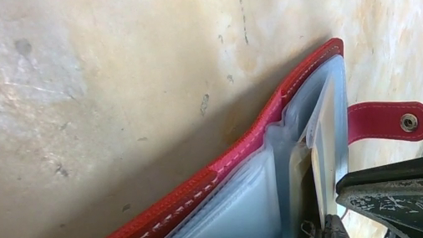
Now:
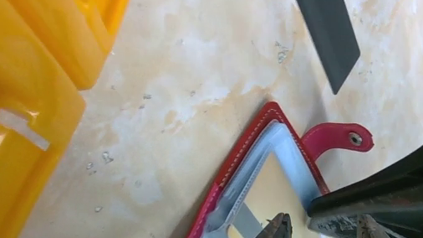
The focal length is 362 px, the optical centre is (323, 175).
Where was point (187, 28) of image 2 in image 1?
out of view
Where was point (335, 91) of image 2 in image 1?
out of view
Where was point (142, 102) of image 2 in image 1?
out of view
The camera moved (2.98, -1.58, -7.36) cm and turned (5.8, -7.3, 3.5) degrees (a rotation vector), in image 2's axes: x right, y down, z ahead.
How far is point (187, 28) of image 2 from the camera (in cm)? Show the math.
Match in image 1: out of view, so can't triangulate
Estimated depth ~ 15.6 cm
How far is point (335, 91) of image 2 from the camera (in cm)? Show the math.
Match in image 1: out of view, so can't triangulate
Estimated depth ~ 26.6 cm
